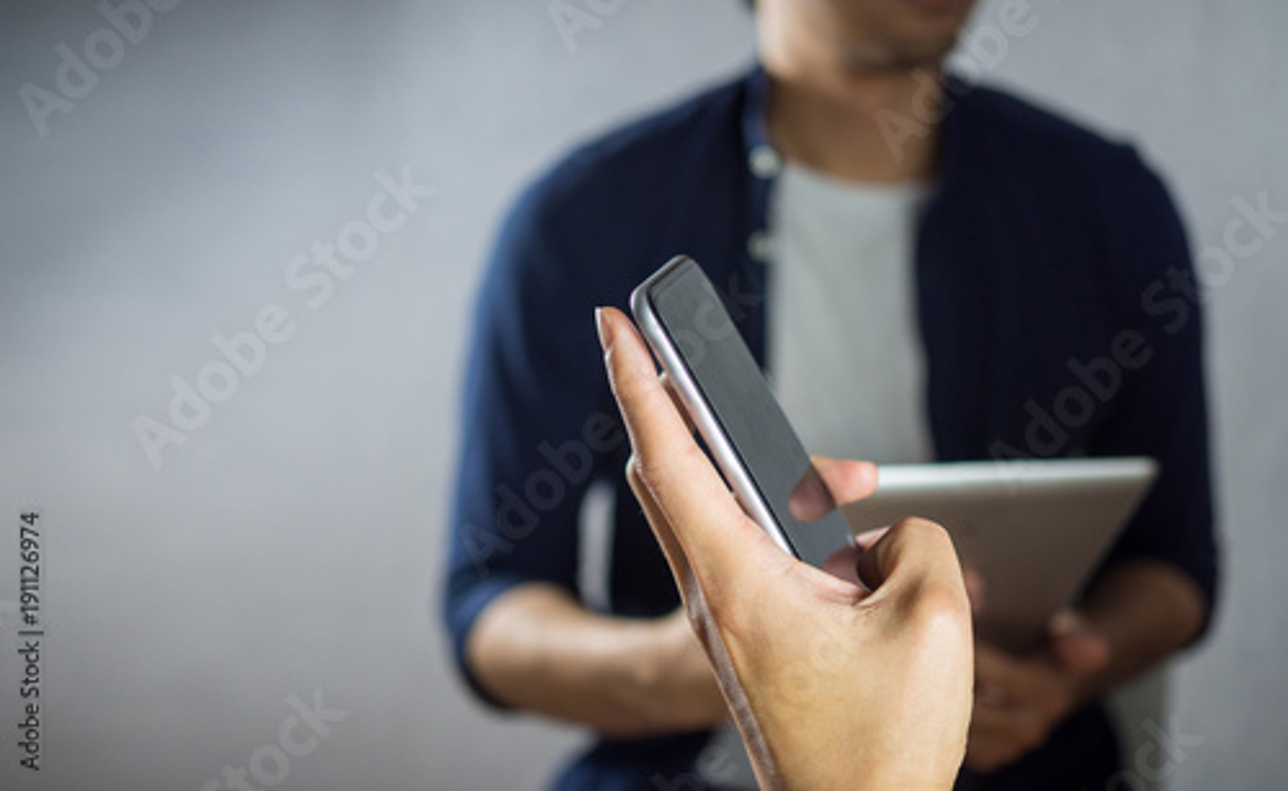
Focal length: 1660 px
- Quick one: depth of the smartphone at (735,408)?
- approx. 639 millimeters
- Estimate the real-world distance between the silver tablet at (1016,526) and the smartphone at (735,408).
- approx. 341 millimeters
